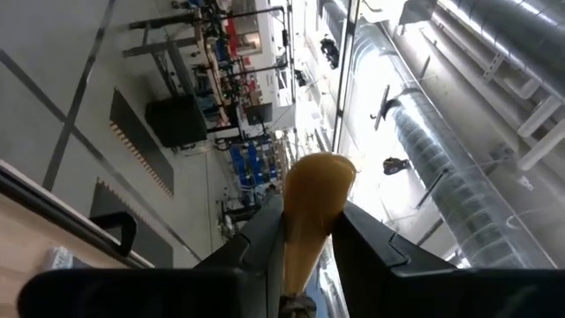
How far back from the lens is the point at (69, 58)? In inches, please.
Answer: It's roughly 85.1 inches from the lens.
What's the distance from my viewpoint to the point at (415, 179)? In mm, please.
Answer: Somewhere near 3232 millimeters.
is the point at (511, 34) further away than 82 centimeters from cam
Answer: Yes.
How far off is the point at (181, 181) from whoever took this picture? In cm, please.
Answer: Around 418.0 centimeters.
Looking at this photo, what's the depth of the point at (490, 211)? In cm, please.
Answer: Depth: 201.4 centimeters.
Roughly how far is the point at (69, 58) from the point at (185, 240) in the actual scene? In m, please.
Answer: About 2.471 meters apart.
